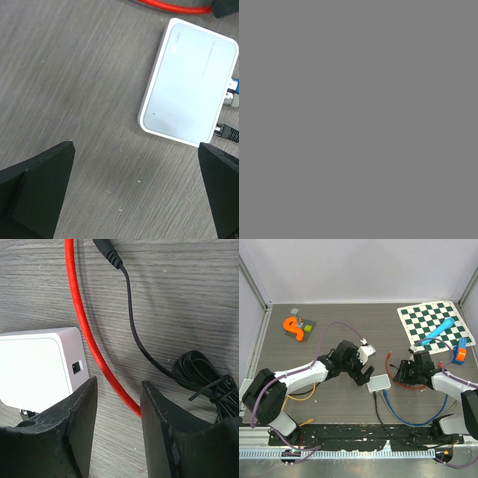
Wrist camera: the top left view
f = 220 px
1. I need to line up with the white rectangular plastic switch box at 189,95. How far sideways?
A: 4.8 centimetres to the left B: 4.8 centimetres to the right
B
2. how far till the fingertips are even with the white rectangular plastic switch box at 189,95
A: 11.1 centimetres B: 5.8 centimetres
B
